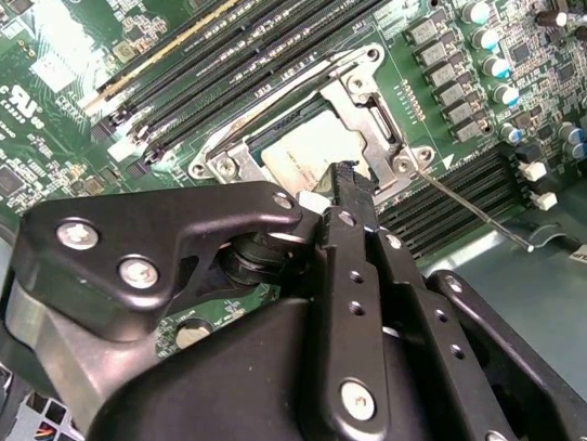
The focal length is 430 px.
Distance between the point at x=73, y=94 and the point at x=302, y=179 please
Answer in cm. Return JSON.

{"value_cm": 10.4}

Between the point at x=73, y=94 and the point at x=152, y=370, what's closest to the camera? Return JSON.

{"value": "point at x=152, y=370"}

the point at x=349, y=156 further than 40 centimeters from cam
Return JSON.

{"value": false}

